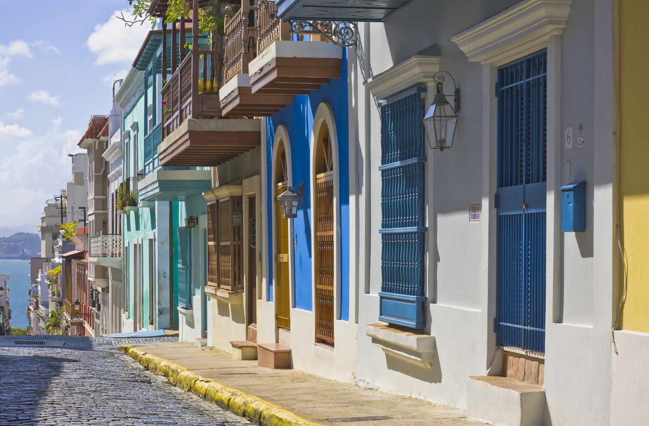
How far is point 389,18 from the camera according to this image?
979cm

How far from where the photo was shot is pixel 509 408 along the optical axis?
662 cm

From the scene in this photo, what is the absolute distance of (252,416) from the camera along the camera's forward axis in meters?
8.52

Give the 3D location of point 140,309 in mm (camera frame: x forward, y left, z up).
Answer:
(30328, 5742, -3030)

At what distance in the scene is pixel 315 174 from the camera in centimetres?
1225

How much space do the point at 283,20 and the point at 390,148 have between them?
72.8 inches

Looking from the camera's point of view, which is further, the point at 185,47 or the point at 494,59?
the point at 185,47

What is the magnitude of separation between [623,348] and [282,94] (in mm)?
7922

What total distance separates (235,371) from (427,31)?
6.20 meters

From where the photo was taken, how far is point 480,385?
7055mm

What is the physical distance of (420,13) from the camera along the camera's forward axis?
896 centimetres

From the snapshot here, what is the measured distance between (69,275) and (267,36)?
51.9 metres

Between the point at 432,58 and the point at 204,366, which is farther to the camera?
the point at 204,366

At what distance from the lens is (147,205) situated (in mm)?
27547

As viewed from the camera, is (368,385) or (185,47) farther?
(185,47)

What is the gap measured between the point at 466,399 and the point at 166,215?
1923 cm

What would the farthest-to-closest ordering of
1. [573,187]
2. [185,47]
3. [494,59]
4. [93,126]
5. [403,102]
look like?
1. [93,126]
2. [185,47]
3. [403,102]
4. [494,59]
5. [573,187]

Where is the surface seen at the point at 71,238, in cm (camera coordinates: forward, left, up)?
(5838, 1522, -154)

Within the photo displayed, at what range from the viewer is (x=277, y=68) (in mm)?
11211

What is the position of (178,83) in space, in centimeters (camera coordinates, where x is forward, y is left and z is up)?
(1598, 240, 214)

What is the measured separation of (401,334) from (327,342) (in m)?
3.18

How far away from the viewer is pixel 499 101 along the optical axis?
24.1ft

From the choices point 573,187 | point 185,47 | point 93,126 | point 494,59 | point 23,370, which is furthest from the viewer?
point 93,126
